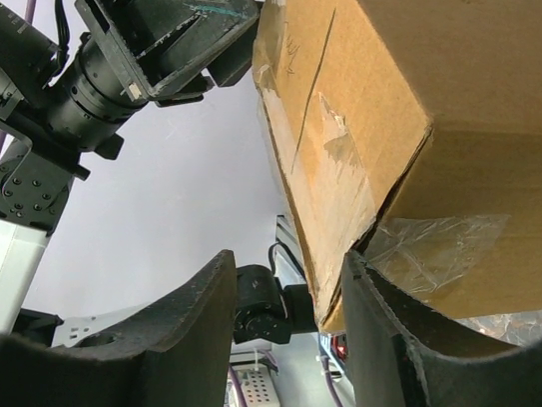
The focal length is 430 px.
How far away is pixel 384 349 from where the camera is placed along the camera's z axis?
2.95 inches

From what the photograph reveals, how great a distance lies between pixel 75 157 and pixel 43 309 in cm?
53.3

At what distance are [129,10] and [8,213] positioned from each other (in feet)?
0.661

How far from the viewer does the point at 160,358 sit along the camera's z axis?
62 millimetres

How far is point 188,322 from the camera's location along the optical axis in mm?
86

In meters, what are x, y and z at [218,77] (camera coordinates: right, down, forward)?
(-0.038, -0.091, 0.315)

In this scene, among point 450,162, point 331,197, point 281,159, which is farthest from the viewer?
point 281,159

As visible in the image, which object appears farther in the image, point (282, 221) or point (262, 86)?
point (282, 221)

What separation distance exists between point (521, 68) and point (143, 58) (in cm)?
20.9

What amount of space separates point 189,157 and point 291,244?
0.791 feet

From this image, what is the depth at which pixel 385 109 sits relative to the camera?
0.420ft

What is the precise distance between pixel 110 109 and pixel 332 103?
21.2 cm

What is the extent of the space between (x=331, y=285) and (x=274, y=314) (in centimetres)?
34.8

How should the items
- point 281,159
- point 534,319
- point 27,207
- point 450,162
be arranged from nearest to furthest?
point 450,162, point 281,159, point 534,319, point 27,207

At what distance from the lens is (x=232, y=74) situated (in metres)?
0.312

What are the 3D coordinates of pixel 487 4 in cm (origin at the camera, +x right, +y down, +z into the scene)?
(9.1, -8.3, 17.6)

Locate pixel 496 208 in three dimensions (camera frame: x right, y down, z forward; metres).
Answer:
(0.073, 0.002, 0.134)

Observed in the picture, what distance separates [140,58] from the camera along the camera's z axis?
0.868 feet

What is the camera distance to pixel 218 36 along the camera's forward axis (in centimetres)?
25.4

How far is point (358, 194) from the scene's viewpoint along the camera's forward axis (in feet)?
0.476

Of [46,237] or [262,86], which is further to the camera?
[46,237]

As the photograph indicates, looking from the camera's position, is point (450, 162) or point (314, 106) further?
point (314, 106)

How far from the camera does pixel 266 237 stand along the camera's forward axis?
0.853 metres
